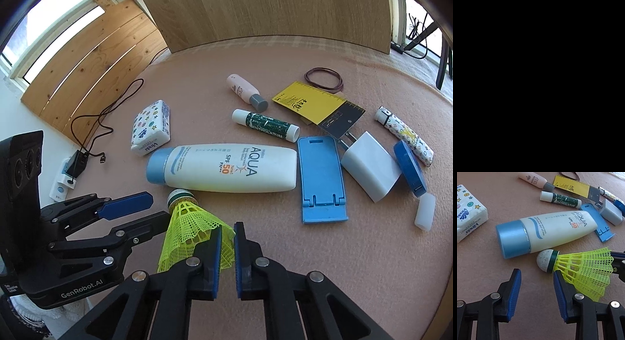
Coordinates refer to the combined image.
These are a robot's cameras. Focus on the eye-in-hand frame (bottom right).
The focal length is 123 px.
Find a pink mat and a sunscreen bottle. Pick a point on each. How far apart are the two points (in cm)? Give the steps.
Pink mat: at (457, 264), depth ≈ 12.3 cm
Sunscreen bottle: at (546, 231), depth ≈ 13.4 cm
Difference in the image plane ≈ 11.2 cm
Depth difference = 13.4 - 12.3 = 1.1 cm
Distance = sqrt(difference in the image plane^2 + depth difference^2) = sqrt(11.2^2 + 1.1^2) = 11.3 cm
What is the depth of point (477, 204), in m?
0.132
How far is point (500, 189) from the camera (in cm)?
18.6
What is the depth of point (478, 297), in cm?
11.3
